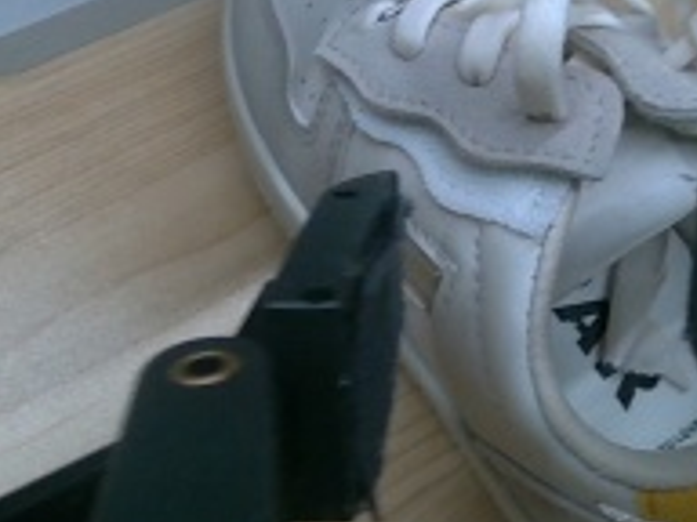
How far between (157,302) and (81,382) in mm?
20

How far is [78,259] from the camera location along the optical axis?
0.170m

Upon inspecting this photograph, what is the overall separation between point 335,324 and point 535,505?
63 millimetres

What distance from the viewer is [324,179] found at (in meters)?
0.141

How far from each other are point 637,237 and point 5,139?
0.135 metres

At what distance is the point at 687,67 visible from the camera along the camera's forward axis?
10.8 centimetres

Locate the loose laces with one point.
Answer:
(575, 12)

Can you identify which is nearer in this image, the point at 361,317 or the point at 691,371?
the point at 361,317

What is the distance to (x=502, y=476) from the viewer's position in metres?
0.129

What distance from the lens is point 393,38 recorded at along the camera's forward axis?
0.123m

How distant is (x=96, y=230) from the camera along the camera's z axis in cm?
17.2

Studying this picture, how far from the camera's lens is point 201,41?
0.190 metres

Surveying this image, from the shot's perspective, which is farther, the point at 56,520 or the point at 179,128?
the point at 179,128

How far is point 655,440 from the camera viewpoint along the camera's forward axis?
13.2cm

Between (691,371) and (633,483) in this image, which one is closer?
(633,483)

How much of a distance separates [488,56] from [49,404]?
4.11 inches

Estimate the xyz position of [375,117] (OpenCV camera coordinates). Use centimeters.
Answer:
(0.5, -2.3, 12.6)

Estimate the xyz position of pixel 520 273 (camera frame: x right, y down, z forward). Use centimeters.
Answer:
(2.4, 0.2, 10.5)
